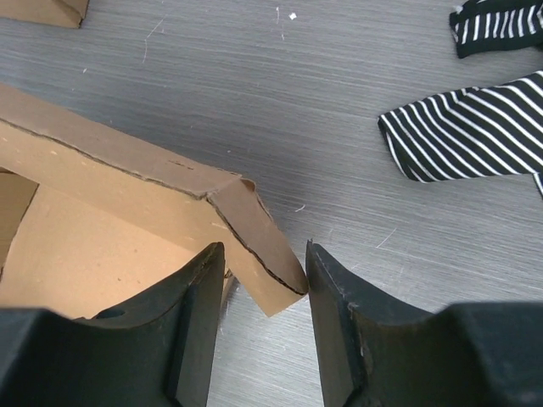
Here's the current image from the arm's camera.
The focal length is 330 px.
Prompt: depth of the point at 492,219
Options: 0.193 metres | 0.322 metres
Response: 0.322 metres

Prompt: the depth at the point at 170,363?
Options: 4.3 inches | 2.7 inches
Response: 2.7 inches

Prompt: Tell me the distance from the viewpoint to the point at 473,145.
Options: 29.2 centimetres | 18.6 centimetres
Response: 29.2 centimetres

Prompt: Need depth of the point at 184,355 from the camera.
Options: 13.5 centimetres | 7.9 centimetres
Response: 7.9 centimetres

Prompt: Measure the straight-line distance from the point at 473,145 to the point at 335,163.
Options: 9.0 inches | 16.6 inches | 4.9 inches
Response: 4.9 inches

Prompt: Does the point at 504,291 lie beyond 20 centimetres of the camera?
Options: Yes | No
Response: Yes

